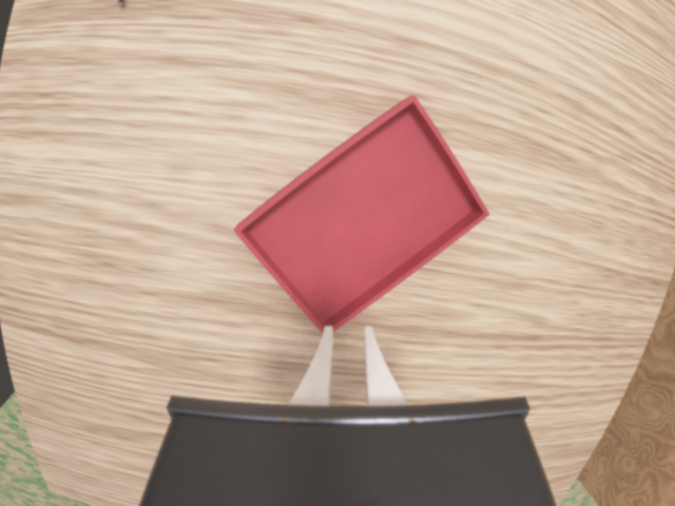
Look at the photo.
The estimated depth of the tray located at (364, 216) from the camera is 29.4 centimeters.
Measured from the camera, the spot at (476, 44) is 26.7 centimeters away.
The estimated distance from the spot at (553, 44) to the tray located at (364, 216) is 22.6 centimeters.
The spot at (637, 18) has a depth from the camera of 26.7 centimeters.
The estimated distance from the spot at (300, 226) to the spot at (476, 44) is 20.0 centimeters.
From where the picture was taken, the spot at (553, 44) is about 27.1 centimeters away.
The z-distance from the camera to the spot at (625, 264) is 34.0 centimeters.
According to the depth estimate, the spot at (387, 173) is 28.7 centimeters from the camera.
